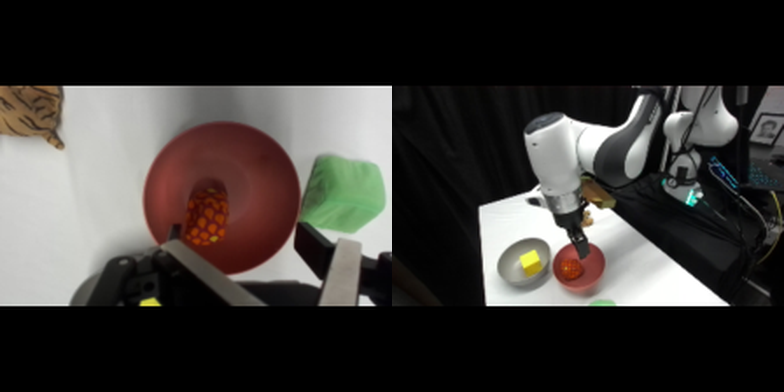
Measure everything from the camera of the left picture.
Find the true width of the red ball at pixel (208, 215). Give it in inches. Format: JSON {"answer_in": 2}
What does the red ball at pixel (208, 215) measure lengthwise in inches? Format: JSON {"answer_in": 3}
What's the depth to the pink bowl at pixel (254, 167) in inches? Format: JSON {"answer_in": 11}
